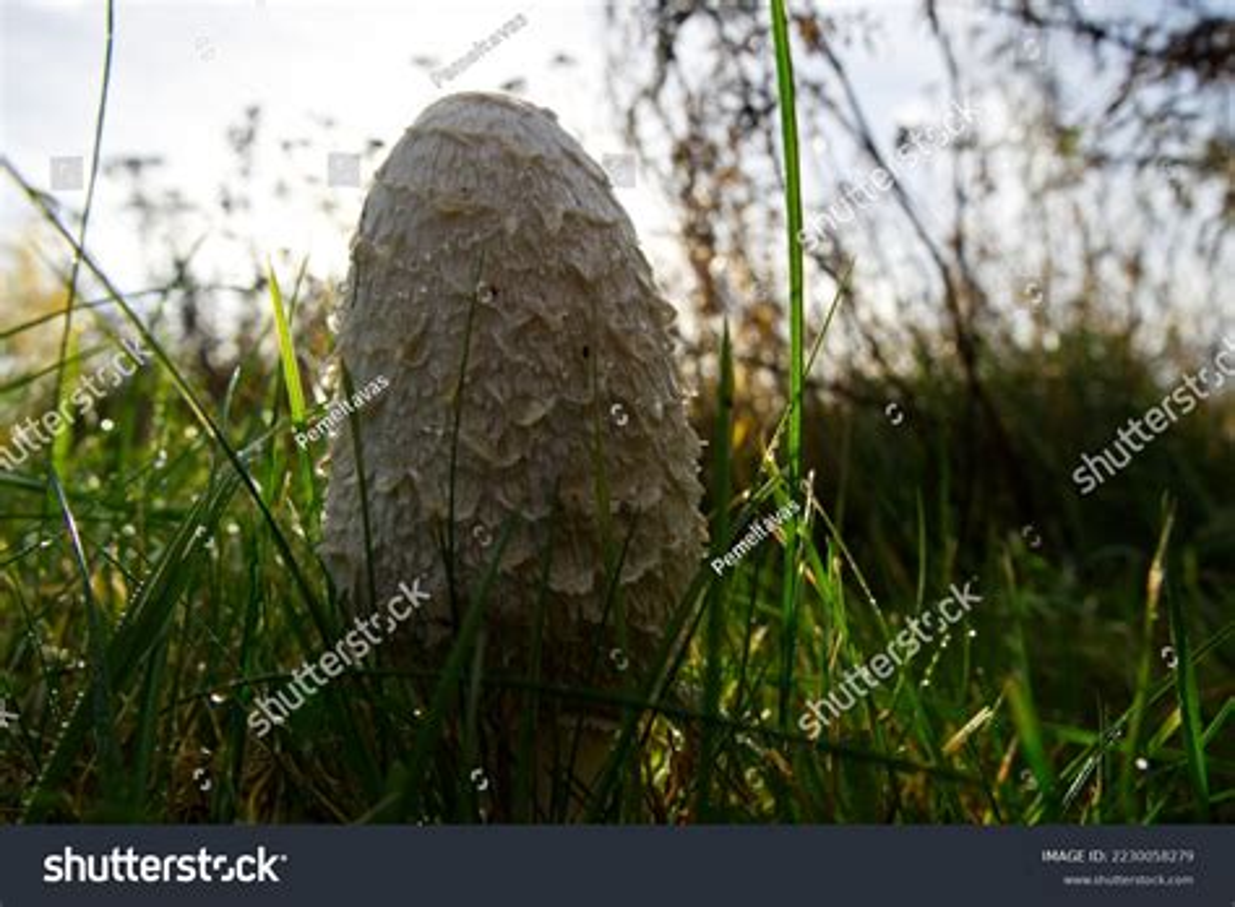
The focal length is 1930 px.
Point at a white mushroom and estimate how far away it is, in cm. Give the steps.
Pixel: (517, 402)
Edges: (459, 95), (564, 684)
Apparent size = √((564 - 459)² + (684 - 95)²) = 598 px
Real size ≈ 10.0 cm
Distance from the camera = focal length × real size / apparent size = 1930 × 10.0 / 598 = 32.3 cm
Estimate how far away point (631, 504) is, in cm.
32.5
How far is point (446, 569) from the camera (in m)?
0.314
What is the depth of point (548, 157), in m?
0.331
